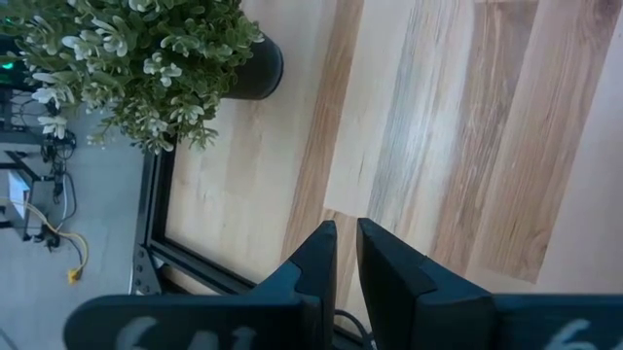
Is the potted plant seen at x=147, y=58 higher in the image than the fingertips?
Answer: yes
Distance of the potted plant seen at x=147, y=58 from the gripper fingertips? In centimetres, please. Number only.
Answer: 14.4
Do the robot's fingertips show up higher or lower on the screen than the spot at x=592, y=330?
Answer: higher
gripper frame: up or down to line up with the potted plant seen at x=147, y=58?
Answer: up
